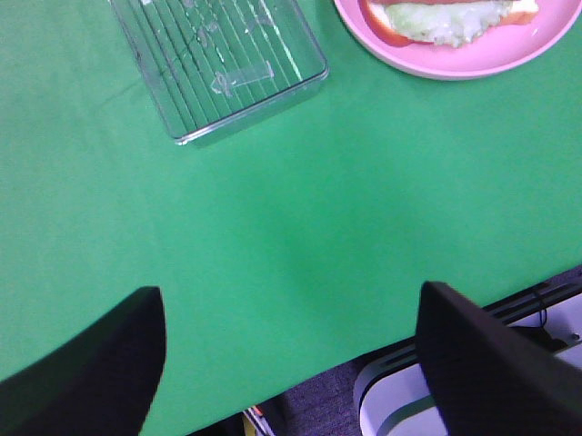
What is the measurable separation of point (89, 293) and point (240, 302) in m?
0.125

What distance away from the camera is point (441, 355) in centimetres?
10.5

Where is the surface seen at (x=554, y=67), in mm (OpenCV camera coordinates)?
(222, -110, 380)

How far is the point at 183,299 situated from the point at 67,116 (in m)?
0.191

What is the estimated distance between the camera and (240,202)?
37.8 cm

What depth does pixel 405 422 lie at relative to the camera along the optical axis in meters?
0.341

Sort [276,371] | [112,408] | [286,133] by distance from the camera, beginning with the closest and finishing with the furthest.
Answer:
1. [112,408]
2. [276,371]
3. [286,133]

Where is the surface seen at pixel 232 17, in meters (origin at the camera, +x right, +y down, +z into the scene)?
(-0.050, -0.161, 0.401)

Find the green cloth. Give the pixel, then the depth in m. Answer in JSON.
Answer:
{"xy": [273, 228], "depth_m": 0.373}

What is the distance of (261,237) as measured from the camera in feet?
1.220

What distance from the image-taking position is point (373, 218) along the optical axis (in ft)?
1.212

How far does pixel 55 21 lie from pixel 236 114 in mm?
213

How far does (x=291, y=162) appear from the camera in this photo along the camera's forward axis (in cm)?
38.0

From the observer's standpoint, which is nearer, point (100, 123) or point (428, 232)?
point (428, 232)

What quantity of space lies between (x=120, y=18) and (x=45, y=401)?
40.8 centimetres

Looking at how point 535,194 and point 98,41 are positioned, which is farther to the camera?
point 98,41

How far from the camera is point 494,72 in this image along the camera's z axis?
35.0 cm

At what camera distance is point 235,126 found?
0.386 meters
